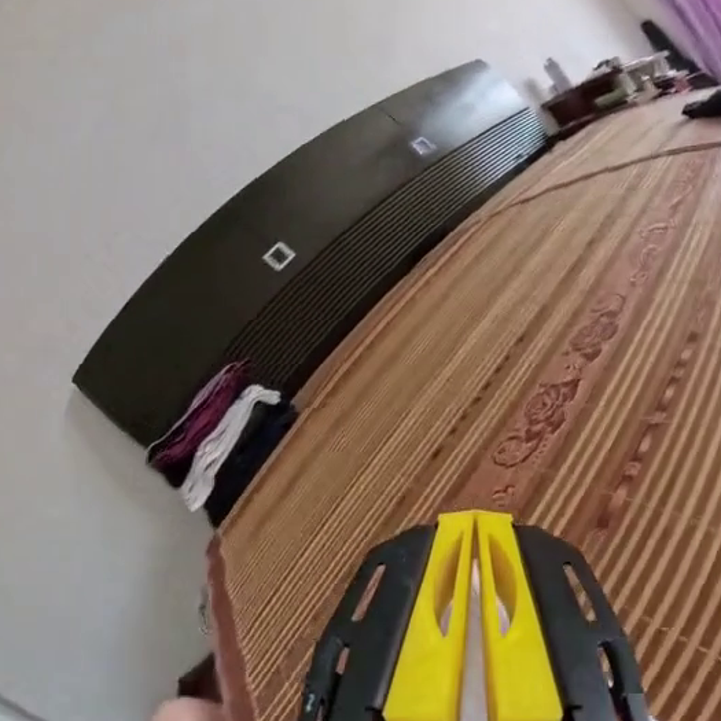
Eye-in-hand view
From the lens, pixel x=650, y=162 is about 0.691 metres away.
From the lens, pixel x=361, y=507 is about 0.516 metres away.
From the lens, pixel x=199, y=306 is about 1.456 metres away.
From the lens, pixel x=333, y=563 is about 0.467 metres away.
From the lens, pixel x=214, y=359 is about 1.437 metres away.
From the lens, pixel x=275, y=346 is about 1.490 metres away.
